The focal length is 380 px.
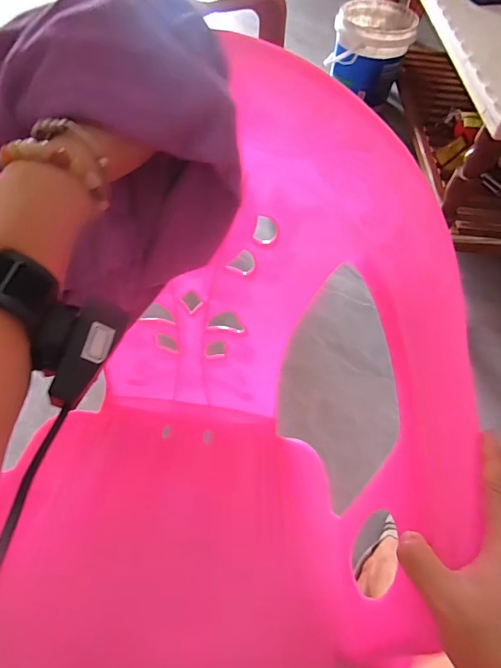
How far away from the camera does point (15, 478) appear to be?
0.413m

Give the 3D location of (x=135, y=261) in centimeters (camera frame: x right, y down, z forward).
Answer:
(-10.0, -6.3, 33.4)

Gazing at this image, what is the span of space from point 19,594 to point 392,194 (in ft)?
1.647

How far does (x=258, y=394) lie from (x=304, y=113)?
292 mm

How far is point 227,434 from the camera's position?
484 mm

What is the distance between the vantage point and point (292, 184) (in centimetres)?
32.6

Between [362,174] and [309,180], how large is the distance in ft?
0.137

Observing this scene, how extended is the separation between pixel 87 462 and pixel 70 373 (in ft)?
0.930

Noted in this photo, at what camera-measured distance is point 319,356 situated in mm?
843

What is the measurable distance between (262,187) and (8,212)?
0.197 m

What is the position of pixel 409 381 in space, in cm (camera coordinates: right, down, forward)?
(12.5, 3.8, 30.3)

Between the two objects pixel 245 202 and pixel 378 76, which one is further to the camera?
pixel 378 76

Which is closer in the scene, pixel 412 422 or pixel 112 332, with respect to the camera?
pixel 112 332

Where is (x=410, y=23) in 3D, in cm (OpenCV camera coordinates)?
(57.6, -111.9, 143.0)

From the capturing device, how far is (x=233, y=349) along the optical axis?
425 mm

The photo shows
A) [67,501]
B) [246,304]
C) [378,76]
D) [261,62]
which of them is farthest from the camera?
[378,76]

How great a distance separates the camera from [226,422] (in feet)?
1.599

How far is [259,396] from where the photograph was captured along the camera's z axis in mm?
462

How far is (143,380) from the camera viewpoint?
18.37 inches

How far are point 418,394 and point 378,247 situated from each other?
0.122m

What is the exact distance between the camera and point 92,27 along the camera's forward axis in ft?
0.846

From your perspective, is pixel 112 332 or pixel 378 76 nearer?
pixel 112 332

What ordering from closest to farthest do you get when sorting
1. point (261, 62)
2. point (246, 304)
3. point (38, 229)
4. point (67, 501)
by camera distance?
point (38, 229) → point (261, 62) → point (246, 304) → point (67, 501)
